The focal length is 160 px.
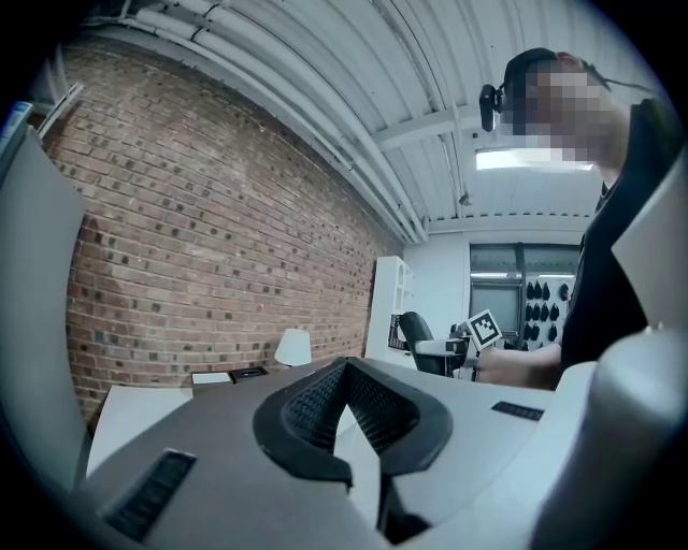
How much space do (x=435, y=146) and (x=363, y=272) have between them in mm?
1640

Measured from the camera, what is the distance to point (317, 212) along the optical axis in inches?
50.41

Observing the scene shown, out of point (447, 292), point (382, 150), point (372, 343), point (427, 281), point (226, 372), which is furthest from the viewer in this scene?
point (427, 281)

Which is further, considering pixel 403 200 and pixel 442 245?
pixel 442 245

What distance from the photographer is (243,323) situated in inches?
32.23

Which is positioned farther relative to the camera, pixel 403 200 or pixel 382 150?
pixel 403 200

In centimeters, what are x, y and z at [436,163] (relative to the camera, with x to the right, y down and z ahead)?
(109.8, -132.8, 154.3)

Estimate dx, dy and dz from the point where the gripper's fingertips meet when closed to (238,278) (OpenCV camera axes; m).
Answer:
(-0.604, -0.032, 0.695)

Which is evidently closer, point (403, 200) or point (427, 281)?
point (403, 200)

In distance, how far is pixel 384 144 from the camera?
4.061 ft

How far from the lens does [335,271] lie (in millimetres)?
1461

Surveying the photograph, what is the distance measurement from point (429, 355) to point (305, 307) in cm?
102.5

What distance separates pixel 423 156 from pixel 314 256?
5.495ft

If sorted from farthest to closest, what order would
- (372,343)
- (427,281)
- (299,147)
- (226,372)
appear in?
1. (427,281)
2. (372,343)
3. (299,147)
4. (226,372)

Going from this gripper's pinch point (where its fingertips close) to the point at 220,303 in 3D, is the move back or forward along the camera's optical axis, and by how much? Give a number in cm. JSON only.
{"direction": "forward", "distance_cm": 61.5}

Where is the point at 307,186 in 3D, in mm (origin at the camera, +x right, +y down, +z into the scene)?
(-298, -719, 1192)

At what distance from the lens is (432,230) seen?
2.72 metres

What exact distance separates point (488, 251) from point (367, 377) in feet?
11.27

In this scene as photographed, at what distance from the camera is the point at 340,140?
1.08 metres

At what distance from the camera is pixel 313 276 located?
1252mm

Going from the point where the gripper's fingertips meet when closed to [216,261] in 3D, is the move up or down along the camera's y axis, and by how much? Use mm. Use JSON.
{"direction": "up", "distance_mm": 123}

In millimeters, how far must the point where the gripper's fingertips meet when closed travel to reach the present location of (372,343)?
1797

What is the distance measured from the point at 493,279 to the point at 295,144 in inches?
132.00

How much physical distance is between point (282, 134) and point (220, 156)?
55.0 centimetres

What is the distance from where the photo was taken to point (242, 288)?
2.702 ft

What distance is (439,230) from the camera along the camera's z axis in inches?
104.68

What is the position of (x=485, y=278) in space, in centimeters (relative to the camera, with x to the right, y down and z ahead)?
(241.8, 6.7, 226.0)
